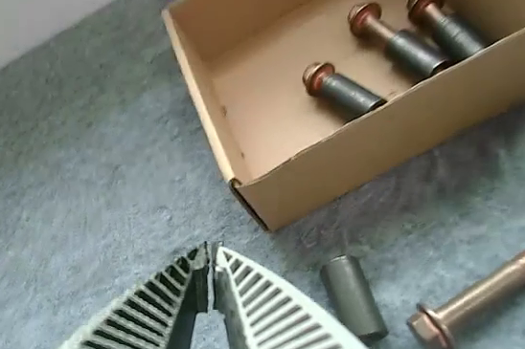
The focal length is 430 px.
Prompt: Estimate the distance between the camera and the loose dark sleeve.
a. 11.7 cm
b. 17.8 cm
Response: b

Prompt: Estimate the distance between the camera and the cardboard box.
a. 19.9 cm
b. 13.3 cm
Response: a

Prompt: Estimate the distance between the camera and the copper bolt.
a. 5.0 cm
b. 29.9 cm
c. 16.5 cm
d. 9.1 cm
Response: c

